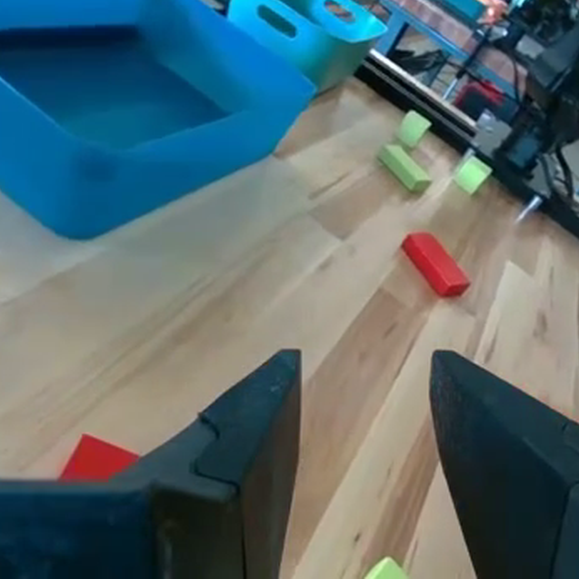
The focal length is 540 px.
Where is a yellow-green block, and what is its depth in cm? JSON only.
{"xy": [397, 161], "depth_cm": 57.0}
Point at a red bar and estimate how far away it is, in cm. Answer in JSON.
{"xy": [446, 277], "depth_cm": 44.2}
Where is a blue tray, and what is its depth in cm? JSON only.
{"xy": [90, 85], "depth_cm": 41.1}
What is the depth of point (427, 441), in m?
0.322
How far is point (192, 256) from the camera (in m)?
0.336
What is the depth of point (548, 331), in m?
0.493
